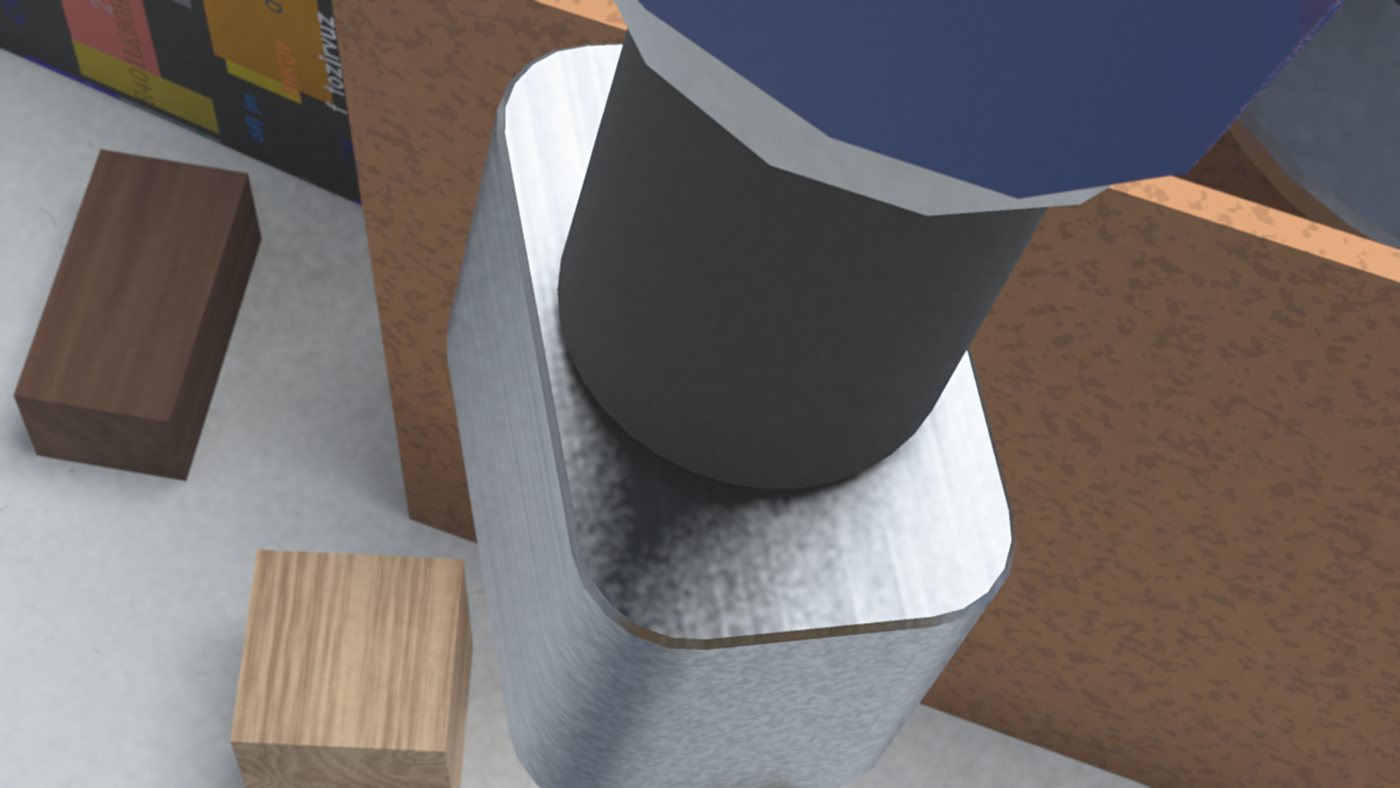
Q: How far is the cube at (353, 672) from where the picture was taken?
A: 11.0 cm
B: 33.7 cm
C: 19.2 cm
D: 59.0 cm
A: D
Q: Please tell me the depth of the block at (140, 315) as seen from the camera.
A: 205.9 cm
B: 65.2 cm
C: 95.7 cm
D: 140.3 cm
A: B
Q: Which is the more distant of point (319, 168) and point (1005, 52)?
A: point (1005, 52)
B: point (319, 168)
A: B
